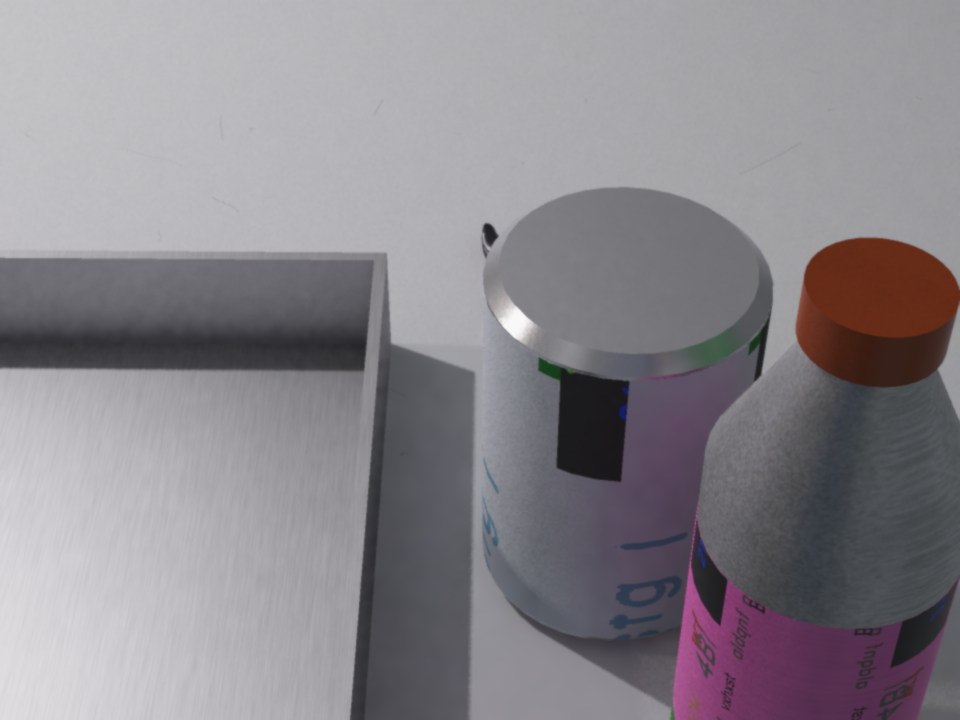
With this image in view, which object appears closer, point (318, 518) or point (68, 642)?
point (68, 642)

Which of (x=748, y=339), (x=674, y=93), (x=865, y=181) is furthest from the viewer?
(x=674, y=93)

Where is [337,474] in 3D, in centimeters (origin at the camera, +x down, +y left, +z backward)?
(3.5, 4.4, -52.2)

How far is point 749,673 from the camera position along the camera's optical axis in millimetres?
374

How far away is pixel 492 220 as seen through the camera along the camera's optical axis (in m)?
0.619

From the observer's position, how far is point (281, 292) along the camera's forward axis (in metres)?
0.550

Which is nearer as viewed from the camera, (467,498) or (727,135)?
(467,498)

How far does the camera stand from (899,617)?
354 millimetres

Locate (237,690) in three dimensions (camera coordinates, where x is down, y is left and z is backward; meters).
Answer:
(0.091, 0.066, -0.462)

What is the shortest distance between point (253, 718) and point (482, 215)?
9.13 inches

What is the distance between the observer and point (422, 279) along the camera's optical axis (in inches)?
23.40

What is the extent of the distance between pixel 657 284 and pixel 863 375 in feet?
0.345

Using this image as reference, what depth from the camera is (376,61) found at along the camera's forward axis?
0.696 metres

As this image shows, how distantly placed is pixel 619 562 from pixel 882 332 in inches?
5.91

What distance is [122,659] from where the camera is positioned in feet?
1.542

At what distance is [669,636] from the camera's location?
1.574ft

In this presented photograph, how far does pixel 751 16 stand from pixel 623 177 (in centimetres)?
13.0
